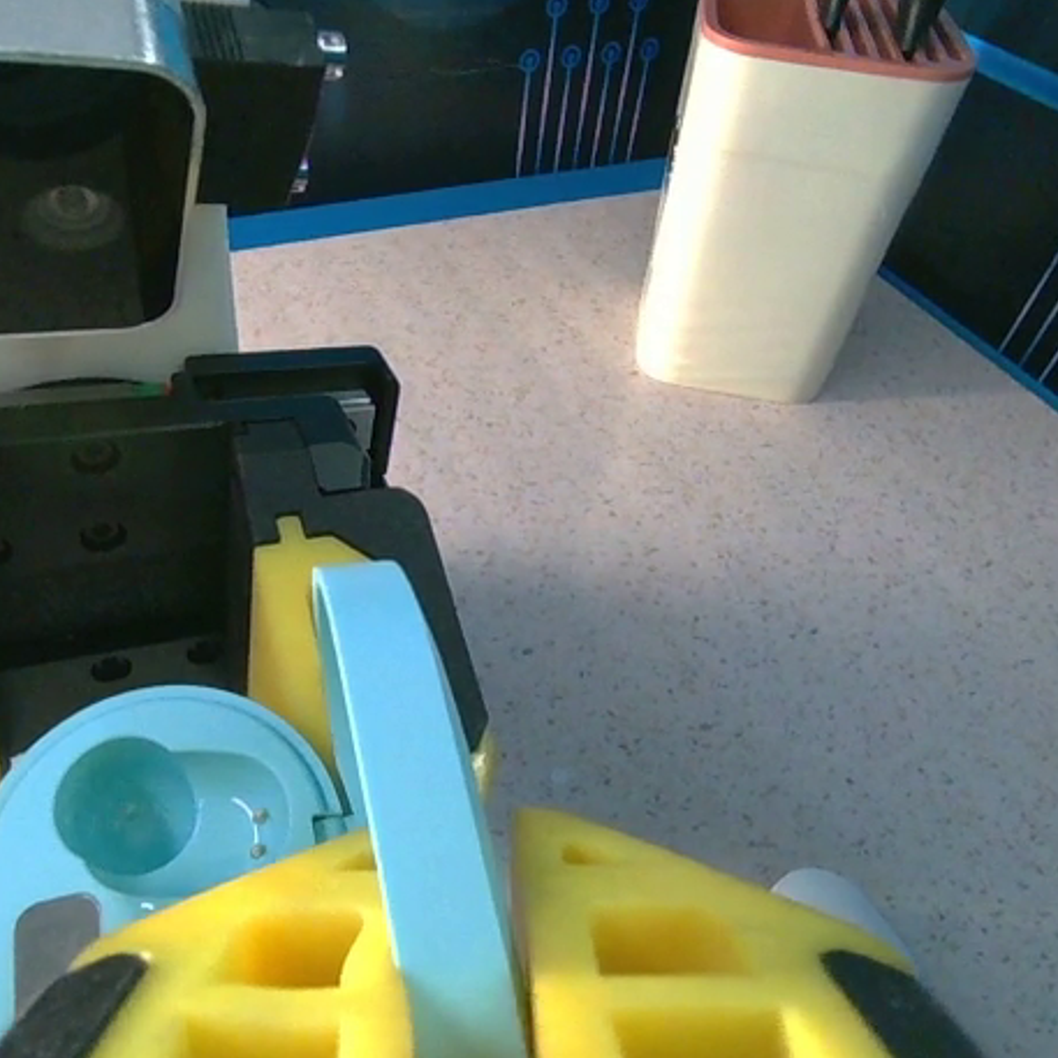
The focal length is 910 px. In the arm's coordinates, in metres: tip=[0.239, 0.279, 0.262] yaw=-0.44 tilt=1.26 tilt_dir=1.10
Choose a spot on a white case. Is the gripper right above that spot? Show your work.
White case: at (809, 135)
Spot straight below the gripper: (477, 857)
Error right in the image ~ 0.175 m
Error up in the image ~ 0.408 m
Image right, in the arm's axes = (cos(yaw), sin(yaw)) = (cos(-0.44), sin(-0.44)) = (0.905, -0.426)
Image up, in the arm's axes = (-sin(yaw), cos(yaw)) = (0.426, 0.905)
Move = error right * image right + error up * image up = 0.175 * (0.905, -0.426) + 0.408 * (0.426, 0.905) = (0.332, 0.295) m
Target = tip + move = (0.239, 0.279) + (0.332, 0.295) = (0.571, 0.574) m
Length of the move = sqrt(0.332**2 + 0.295**2) = 0.444 m
Lined up (within 0.02 m)? 0.444 >= 0.02, so no
